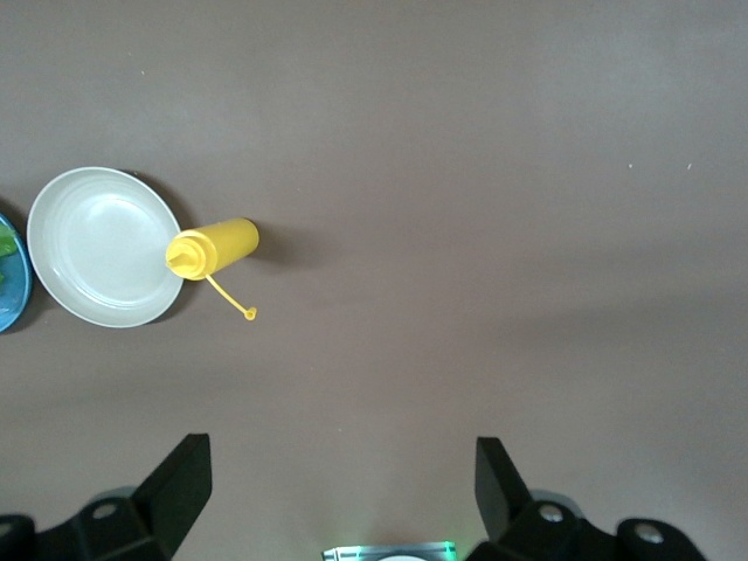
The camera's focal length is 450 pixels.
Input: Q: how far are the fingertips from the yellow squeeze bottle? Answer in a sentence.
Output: The gap from the gripper tips to the yellow squeeze bottle is around 13.2 inches.
